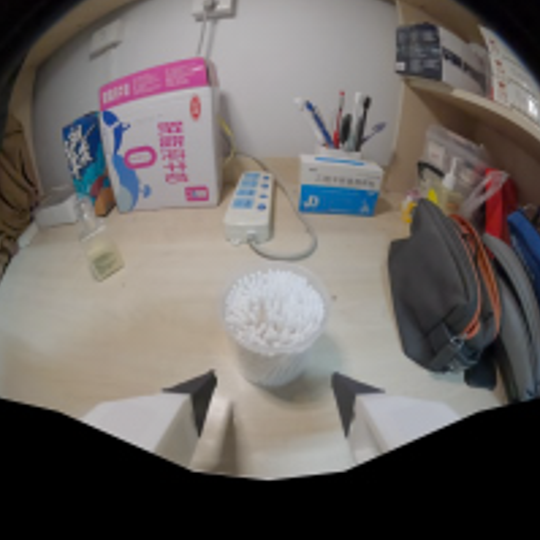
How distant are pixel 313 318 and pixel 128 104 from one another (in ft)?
1.39

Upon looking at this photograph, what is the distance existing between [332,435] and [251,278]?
15.2 centimetres

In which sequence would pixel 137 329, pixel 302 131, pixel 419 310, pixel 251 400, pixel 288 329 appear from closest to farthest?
pixel 288 329
pixel 251 400
pixel 419 310
pixel 137 329
pixel 302 131

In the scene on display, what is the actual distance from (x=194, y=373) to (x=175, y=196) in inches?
12.81

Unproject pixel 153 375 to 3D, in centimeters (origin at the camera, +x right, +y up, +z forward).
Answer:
(-11.2, -10.3, 19.3)

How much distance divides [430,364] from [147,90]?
1.749ft

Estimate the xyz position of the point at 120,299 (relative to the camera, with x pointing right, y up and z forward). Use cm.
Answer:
(-19.0, -3.9, 25.8)

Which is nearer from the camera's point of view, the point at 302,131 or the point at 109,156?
the point at 109,156

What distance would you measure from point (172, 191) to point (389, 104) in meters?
0.56

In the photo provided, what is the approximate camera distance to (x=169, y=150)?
0.34 meters

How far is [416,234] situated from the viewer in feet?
0.80

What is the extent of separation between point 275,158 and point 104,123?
0.41 m

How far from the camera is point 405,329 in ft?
0.73

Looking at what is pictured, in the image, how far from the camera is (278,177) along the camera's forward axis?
0.50 meters

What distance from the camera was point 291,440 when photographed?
0.513ft

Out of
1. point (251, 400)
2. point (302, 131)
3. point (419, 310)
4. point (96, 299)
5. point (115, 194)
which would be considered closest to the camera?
point (251, 400)

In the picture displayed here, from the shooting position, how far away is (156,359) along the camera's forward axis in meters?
0.21

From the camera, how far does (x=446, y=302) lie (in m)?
0.17

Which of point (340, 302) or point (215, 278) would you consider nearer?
point (340, 302)

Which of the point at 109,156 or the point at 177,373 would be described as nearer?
the point at 177,373

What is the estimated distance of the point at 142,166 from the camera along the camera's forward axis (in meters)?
0.35

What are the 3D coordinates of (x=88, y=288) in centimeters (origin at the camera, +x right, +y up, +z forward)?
(-26.1, -2.8, 26.6)

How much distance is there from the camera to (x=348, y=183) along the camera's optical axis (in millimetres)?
371
